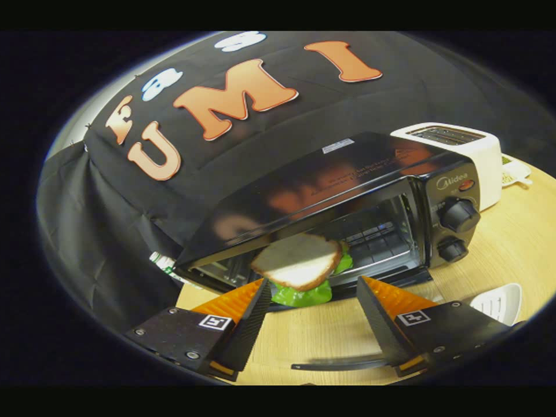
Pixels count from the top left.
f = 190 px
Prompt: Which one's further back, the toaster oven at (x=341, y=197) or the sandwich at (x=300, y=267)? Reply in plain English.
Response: In terms of distance to the camera, between the toaster oven at (x=341, y=197) and the sandwich at (x=300, y=267) the larger belongs to the sandwich.

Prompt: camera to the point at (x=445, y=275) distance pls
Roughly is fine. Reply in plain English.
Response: The camera is separated from the point at (x=445, y=275) by 153 millimetres.

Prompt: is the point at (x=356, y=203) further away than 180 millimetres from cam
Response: no

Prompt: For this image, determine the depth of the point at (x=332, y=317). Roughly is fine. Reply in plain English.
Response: The camera is separated from the point at (x=332, y=317) by 219 millimetres.

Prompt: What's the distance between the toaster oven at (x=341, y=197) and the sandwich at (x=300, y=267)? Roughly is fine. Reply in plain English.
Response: In the real scene, the toaster oven at (x=341, y=197) and the sandwich at (x=300, y=267) are separated by 128 millimetres, point to point.

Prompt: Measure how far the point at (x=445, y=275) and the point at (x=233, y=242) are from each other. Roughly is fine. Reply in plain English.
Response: In the real scene, the point at (x=445, y=275) and the point at (x=233, y=242) are separated by 256 millimetres, point to point.

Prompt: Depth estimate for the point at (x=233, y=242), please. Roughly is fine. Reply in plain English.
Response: The image puts the point at (x=233, y=242) at a depth of 177 millimetres.

